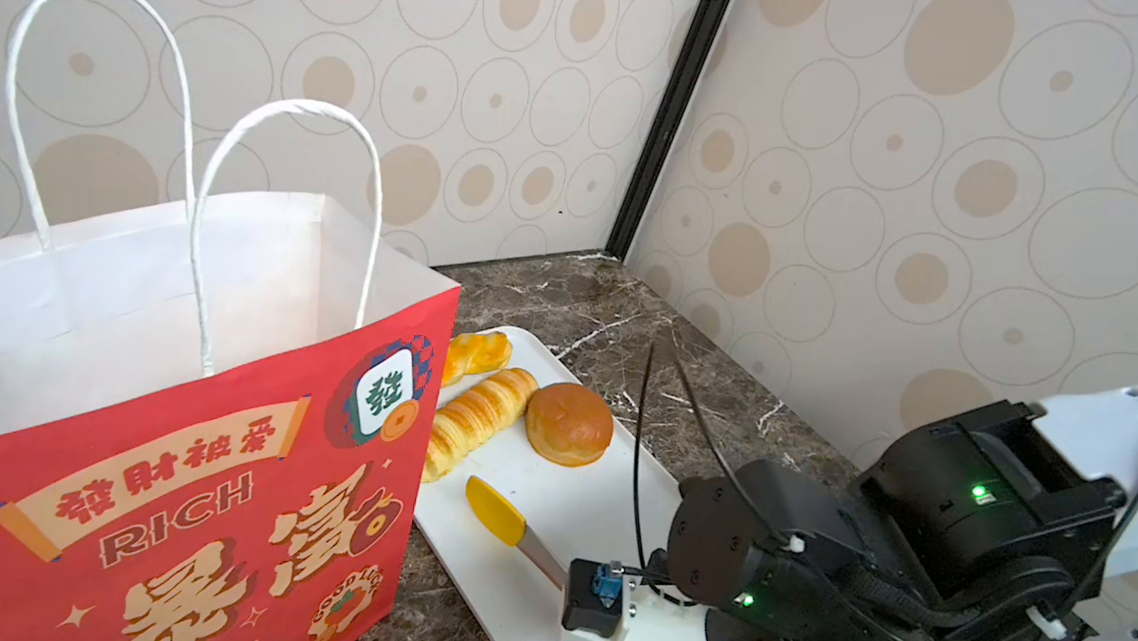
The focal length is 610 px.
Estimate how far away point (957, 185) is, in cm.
70.1
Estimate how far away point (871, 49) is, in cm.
74.6
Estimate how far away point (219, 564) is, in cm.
28.0
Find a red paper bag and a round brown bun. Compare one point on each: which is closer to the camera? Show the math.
Red paper bag: pixel (162, 503), depth ~ 23.3 cm
Round brown bun: pixel (567, 412), depth ~ 62.8 cm
Depths: 23.3 < 62.8
Answer: red paper bag
